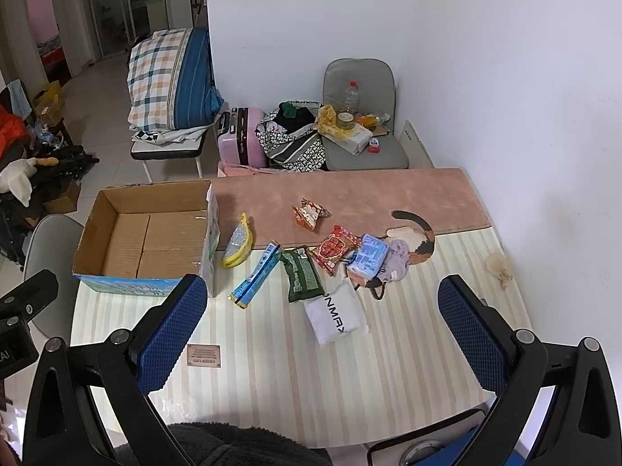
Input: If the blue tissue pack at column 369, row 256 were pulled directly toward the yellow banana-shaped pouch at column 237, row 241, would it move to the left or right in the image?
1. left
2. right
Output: 1
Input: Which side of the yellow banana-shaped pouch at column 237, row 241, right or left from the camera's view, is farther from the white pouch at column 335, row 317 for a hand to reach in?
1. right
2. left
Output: 2
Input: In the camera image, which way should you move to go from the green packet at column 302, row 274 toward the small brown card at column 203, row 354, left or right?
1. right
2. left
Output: 2
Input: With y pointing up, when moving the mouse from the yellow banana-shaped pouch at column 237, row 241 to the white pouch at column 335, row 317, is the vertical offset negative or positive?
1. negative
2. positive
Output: 1
